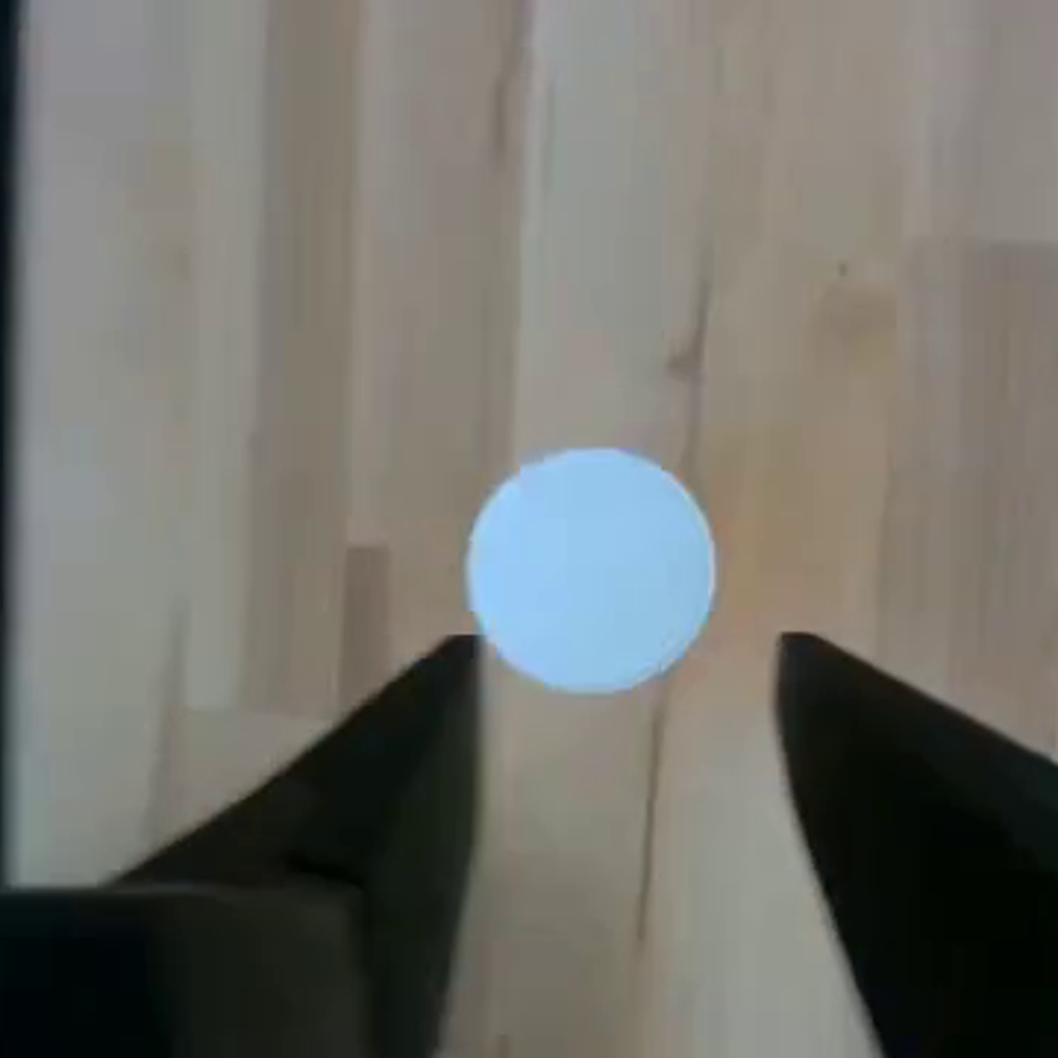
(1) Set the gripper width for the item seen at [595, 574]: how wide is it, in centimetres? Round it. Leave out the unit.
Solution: 4
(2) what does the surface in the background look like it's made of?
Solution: it looks like it's made of wood, with planks and visible grain.
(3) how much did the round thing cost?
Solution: can't tell from the photo
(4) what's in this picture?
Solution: a pale blue-white round object sits on a light wooden surface, with two dark gripper fingers reaching in from the bottom.
